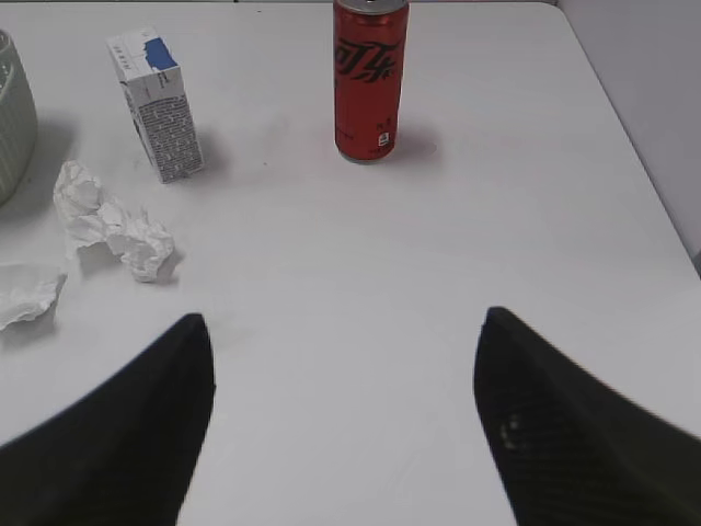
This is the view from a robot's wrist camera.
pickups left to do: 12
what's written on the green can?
the can is red, with black lettering
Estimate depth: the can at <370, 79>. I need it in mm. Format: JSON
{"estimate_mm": 410}
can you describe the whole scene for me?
a white tabletop has a red can near the top middle and a small white and blue carton to its left. some crumpled white paper lies on the left side, next to part of a pale rounded container at the edge. two dark gripper fingers reach in from the bottom corners.
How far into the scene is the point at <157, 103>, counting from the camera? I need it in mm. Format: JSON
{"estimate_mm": 404}
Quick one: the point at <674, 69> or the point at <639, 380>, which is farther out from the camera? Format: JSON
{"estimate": "point at <674, 69>"}
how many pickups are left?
there are 12 pickups left.
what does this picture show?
a white table with a red can, a small carton and crumpled white paper, seen from above a dark two-fingered gripper.
